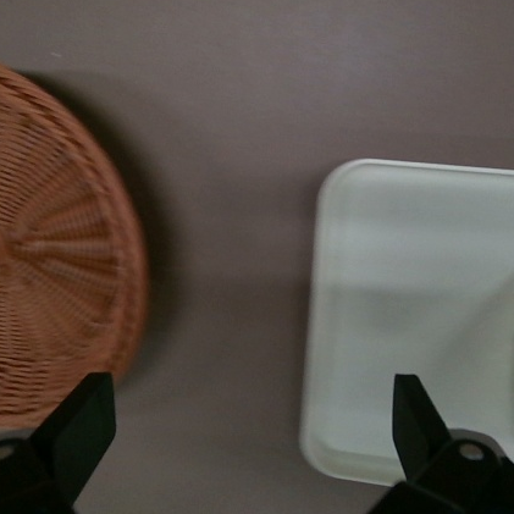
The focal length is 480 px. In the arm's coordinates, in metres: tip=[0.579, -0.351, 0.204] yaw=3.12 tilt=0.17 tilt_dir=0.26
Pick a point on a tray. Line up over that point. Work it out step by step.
Tray: at (412, 296)
Going straight down, the gripper lands at: (318, 241)
Error right in the image ≈ 0.070 m
Error up in the image ≈ -0.042 m
Image right, in the arm's axes = (cos(yaw), sin(yaw)) = (cos(3.12), sin(3.12)) = (-1.000, 0.022)
Image up, in the arm's axes = (-sin(yaw), cos(yaw)) = (-0.022, -1.000)
Move = error right × image right + error up × image up = 0.070 × (-1.000, 0.022) + (-0.042) × (-0.022, -1.000) = (-0.069, 0.044) m
New position = tip + move = (0.579, -0.351) + (-0.069, 0.044) = (0.510, -0.307) m
Length of the move = √((-0.069)² + 0.044²) = 0.082 m
Lined up before moving (within 0.02 m)? 0.082 ≥ 0.02, so no
